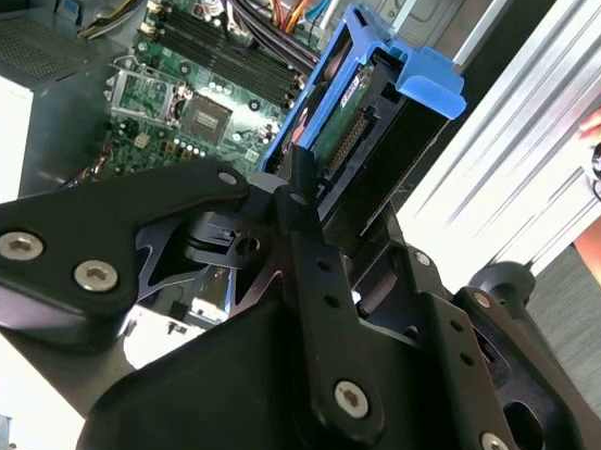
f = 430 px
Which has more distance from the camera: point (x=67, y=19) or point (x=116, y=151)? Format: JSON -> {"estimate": "point (x=116, y=151)"}
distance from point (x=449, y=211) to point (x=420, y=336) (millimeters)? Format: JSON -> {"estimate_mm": 419}
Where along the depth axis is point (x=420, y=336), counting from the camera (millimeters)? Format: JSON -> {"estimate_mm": 95}
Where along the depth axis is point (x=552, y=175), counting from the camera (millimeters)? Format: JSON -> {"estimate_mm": 453}
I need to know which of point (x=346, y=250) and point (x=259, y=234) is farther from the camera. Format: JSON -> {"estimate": "point (x=346, y=250)"}
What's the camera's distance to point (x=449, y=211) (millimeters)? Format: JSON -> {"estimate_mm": 487}
